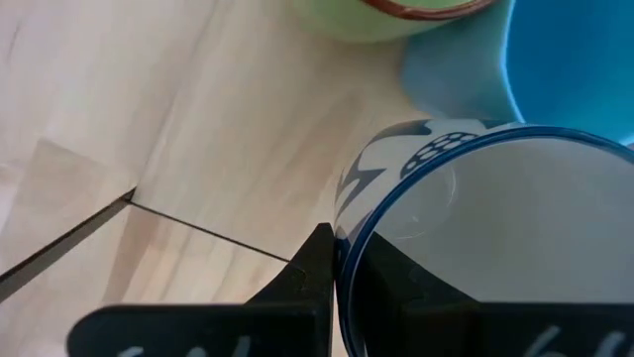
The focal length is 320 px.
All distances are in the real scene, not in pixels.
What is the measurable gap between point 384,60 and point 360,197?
14.1 cm

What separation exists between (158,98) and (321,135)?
0.391 feet

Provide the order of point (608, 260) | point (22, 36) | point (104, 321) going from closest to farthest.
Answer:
point (104, 321)
point (608, 260)
point (22, 36)

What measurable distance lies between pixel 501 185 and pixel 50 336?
336 mm

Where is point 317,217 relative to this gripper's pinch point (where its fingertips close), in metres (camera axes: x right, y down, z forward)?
(-0.008, 0.007, 0.114)

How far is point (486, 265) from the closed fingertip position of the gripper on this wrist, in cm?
7.0

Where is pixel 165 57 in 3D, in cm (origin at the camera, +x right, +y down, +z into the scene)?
(-10.2, -8.5, 22.0)

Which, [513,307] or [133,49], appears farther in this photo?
[133,49]

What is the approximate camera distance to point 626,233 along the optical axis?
10.3cm

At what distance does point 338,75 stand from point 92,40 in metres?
0.163

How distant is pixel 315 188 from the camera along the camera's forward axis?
0.217m

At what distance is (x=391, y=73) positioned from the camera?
20.8 centimetres

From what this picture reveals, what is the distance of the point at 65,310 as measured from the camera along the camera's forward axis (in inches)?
9.88

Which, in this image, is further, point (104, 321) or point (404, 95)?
point (404, 95)

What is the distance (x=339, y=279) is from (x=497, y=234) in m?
0.091

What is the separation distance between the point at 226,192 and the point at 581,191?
178mm

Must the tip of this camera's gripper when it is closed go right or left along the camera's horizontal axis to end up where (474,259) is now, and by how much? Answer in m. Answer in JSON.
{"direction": "right", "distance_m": 0.059}

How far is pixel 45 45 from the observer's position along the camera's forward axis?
20.5 centimetres

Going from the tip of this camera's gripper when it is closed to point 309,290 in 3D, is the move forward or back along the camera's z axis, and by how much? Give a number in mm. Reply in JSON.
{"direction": "back", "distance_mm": 47}

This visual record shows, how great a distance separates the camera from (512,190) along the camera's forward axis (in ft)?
0.424

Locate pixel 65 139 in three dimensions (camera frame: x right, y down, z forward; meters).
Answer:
(-0.172, -0.028, 0.221)

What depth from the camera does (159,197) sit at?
0.200m

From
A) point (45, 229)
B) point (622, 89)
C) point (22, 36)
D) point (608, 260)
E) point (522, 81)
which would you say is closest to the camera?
point (608, 260)

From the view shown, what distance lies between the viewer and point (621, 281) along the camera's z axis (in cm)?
10.3

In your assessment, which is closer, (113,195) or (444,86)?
(444,86)

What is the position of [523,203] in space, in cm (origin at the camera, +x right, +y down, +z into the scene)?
(8.4, 0.9, 12.8)

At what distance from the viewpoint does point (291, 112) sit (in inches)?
7.93
